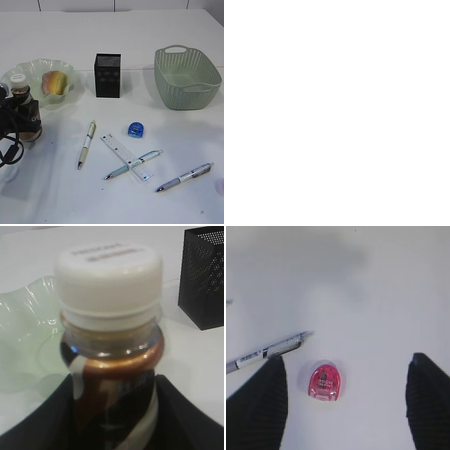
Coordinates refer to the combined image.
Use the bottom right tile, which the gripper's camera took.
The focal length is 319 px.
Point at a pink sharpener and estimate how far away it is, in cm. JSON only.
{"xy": [325, 381], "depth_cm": 37.8}
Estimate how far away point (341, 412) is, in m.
0.390
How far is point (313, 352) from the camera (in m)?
0.399
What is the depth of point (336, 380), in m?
0.380
